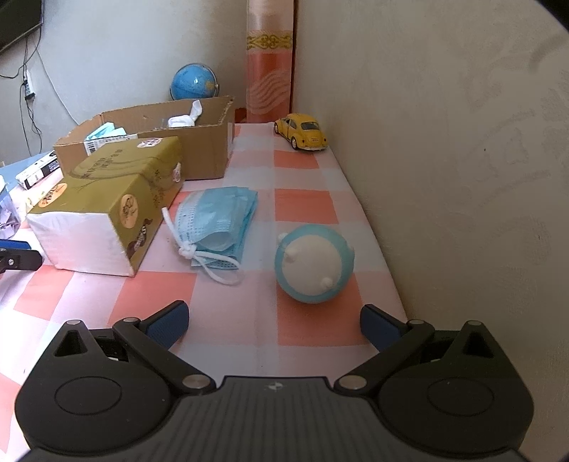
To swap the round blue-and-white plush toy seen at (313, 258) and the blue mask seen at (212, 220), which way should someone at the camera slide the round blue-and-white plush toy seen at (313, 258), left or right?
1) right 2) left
2
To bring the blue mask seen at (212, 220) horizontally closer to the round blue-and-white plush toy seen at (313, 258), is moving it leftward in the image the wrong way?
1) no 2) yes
2
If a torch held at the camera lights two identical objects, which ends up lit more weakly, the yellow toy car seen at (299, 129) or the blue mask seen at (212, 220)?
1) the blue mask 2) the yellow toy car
2
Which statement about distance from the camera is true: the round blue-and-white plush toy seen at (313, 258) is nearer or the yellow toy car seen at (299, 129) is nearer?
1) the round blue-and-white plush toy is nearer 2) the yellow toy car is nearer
1
